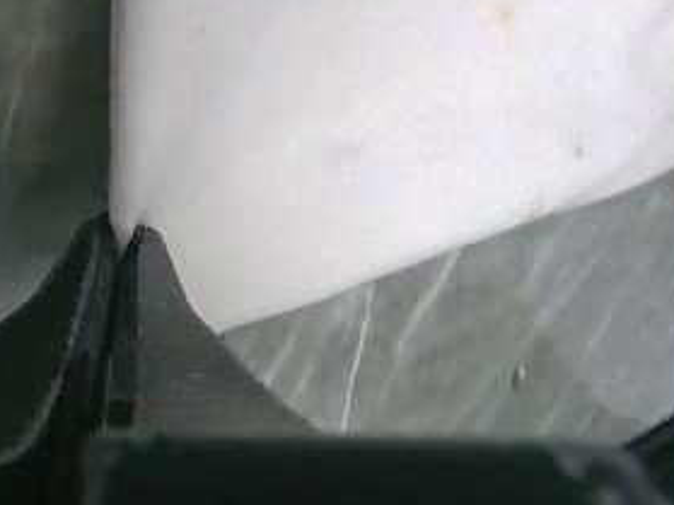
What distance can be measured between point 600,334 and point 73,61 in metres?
0.275

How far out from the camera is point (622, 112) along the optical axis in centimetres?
27.1

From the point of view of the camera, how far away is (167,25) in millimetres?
153

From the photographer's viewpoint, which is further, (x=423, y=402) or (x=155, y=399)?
(x=423, y=402)

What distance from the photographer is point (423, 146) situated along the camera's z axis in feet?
0.710

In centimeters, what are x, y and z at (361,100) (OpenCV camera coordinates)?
(0.5, -3.1, 19.5)

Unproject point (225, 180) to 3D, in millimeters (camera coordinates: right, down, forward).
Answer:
(-21, -14, 179)

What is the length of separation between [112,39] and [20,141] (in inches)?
0.93

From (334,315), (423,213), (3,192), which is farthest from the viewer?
(334,315)

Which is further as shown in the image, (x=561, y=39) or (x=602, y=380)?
(x=602, y=380)

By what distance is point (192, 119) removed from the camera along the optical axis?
0.166 meters

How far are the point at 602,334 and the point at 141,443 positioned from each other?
366 mm

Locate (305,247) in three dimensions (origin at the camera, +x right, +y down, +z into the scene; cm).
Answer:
(-0.7, -0.1, 20.3)

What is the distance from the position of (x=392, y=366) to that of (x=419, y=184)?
0.254 feet

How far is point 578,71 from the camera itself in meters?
0.248

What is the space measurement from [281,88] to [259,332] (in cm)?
7.1

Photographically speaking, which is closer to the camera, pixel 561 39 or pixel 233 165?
pixel 233 165

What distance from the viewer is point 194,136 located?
16.8cm

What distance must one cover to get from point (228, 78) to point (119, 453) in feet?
0.459

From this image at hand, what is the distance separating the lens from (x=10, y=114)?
0.493ft

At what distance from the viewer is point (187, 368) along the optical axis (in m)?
0.090

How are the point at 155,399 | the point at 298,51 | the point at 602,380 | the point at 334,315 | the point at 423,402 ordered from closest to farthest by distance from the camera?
the point at 155,399 < the point at 298,51 < the point at 334,315 < the point at 423,402 < the point at 602,380

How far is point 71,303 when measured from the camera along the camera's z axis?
105mm
